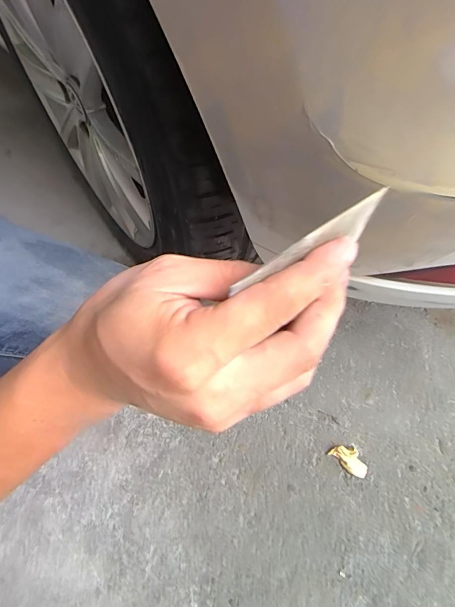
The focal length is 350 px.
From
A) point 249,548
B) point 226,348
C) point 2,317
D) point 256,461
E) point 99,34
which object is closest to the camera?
point 226,348

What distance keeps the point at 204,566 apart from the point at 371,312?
0.43 m

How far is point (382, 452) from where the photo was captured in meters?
0.47

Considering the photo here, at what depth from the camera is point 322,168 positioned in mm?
168

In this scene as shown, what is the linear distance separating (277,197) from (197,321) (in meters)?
0.10

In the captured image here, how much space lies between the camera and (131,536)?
0.44 m

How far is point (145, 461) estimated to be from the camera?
48.5 centimetres

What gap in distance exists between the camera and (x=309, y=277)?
0.460 ft

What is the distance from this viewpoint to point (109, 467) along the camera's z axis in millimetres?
486

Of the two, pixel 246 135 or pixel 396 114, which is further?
pixel 246 135

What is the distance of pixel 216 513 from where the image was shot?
0.44 m

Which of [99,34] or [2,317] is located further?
[2,317]

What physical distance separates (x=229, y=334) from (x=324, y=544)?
410 mm

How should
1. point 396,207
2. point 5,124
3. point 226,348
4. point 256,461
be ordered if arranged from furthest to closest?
point 5,124, point 256,461, point 396,207, point 226,348

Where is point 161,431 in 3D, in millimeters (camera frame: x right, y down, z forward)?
(-95, 186, 504)

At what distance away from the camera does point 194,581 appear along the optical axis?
0.41m

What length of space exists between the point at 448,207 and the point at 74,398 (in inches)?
8.07

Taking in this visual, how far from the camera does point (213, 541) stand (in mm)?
426

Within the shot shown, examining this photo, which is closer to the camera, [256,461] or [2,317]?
[2,317]

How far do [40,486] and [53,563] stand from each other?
9.5cm

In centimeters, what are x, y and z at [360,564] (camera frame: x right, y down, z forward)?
(15.4, 30.2, 40.4)

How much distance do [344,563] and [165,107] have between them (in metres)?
0.50

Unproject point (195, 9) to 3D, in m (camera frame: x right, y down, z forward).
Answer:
(-0.014, -0.126, 0.150)
